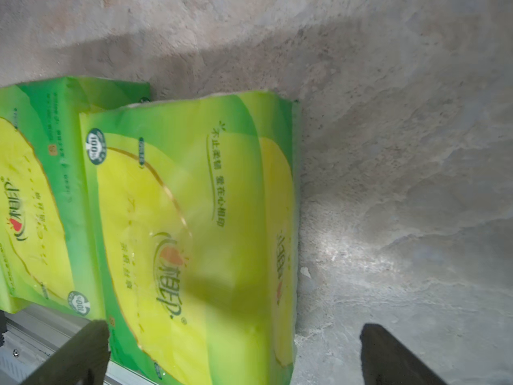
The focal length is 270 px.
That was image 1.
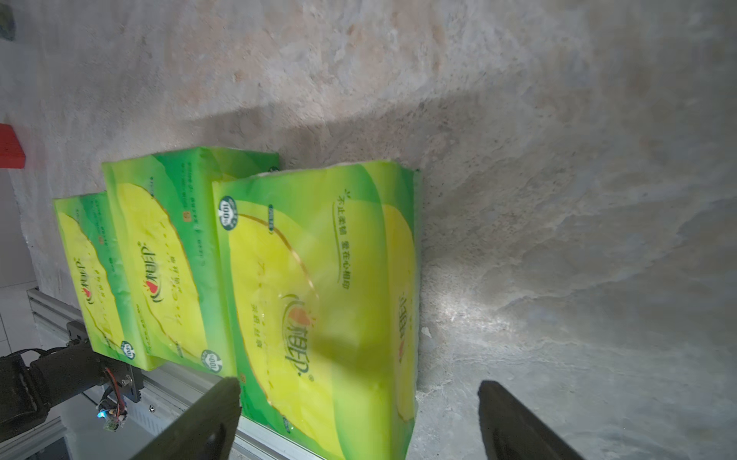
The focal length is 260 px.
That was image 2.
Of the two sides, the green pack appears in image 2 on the left.
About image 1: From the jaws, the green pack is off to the left as seen in the photo.
